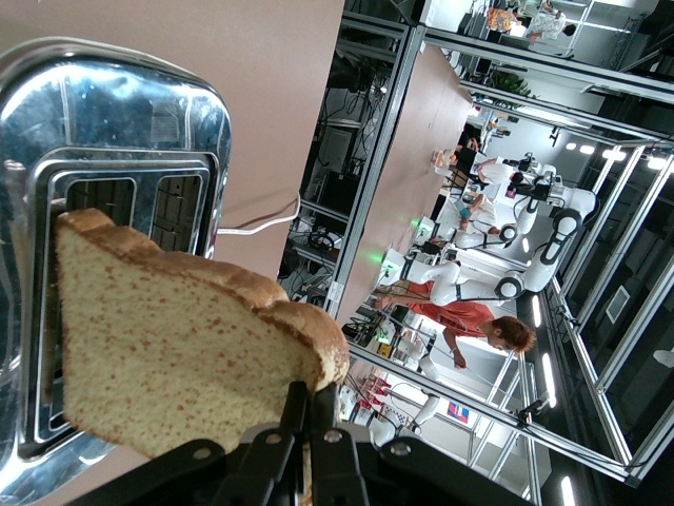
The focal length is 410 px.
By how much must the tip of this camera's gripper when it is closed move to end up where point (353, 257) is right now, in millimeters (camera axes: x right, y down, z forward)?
(61, -49, 1323)

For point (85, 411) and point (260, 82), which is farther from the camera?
point (260, 82)

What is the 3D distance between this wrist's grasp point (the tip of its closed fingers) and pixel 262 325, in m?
0.039

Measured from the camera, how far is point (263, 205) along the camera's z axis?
2.325 ft

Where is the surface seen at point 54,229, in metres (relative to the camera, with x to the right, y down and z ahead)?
(-0.120, -0.011, 0.169)

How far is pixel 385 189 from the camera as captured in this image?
1.531 metres

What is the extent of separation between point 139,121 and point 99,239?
6.0 cm

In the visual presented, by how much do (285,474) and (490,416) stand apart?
63.34 inches

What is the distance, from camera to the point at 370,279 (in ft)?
6.309

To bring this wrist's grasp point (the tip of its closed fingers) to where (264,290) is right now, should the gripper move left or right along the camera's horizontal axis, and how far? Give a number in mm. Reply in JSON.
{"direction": "left", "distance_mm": 19}

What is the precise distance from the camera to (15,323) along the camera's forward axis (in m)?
0.170

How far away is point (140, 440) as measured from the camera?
19.5 centimetres

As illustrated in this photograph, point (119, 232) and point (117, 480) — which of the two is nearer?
point (117, 480)

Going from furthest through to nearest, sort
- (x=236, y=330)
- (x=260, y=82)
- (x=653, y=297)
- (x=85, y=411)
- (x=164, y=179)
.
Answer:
(x=653, y=297), (x=260, y=82), (x=164, y=179), (x=85, y=411), (x=236, y=330)

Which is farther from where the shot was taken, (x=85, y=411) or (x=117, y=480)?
(x=85, y=411)

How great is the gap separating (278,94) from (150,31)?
25.5 cm

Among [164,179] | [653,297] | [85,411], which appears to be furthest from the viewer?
[653,297]

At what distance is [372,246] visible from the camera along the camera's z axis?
1695 mm

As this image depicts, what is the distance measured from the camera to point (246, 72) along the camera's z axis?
53.1cm

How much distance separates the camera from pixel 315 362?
0.483ft

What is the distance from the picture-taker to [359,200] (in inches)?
55.53

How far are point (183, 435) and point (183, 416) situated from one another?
0.035ft

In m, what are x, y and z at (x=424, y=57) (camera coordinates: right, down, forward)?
(0.280, -0.647, 1.330)

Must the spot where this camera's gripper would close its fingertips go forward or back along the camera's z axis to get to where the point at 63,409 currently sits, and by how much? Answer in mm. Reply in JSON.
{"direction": "forward", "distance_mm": 44}

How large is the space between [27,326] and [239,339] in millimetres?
98

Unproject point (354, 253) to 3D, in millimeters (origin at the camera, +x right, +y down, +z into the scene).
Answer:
(54, -4, 1483)

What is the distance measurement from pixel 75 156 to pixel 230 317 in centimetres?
9.3
